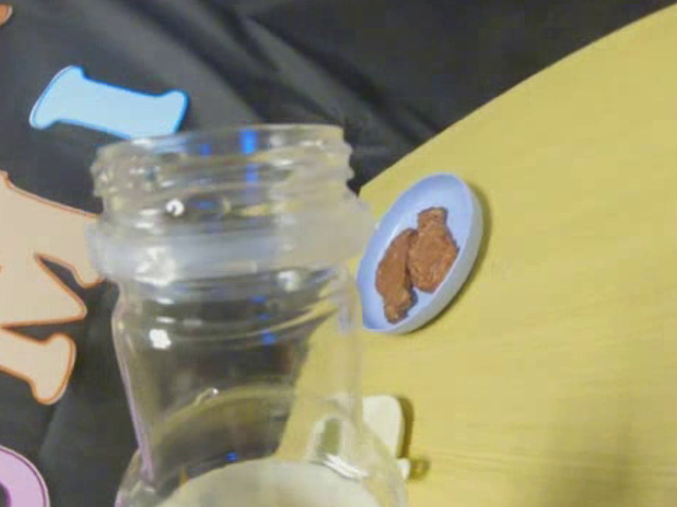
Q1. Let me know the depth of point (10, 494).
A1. I'd say 19 inches.

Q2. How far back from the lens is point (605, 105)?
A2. 16 inches.

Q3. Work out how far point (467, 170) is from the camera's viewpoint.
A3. Somewhere near 22 inches.

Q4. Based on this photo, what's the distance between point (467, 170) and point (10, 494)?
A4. It's about 32 inches.

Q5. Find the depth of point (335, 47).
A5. Maybe 37 inches.

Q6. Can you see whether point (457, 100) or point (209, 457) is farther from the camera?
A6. The more distant is point (457, 100).

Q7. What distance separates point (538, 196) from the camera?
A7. 17 inches.

